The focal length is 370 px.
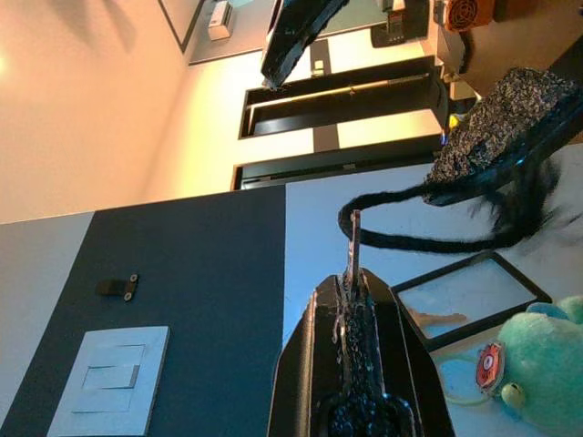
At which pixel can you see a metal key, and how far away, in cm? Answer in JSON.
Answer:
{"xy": [353, 243], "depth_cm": 10.0}

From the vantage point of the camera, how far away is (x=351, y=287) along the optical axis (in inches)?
3.61

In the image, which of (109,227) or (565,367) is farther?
(109,227)

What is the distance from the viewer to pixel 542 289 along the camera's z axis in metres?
0.25

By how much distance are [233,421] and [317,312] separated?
0.22 m

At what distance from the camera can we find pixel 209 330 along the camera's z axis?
0.31m

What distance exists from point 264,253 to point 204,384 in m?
0.12

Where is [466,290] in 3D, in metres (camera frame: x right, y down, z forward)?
(0.125, 0.054, 0.265)

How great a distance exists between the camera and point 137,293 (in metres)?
0.35

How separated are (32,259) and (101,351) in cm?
18.1

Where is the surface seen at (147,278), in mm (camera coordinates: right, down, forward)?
(-146, 61, 363)

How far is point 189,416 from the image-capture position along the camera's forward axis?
268 millimetres

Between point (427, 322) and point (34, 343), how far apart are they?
1.164 feet

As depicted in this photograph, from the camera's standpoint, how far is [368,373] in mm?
69

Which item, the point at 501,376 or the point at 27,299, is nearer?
the point at 501,376

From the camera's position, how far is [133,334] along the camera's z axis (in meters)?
0.32

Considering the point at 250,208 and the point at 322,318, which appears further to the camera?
the point at 250,208

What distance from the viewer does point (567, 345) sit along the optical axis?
20.3cm
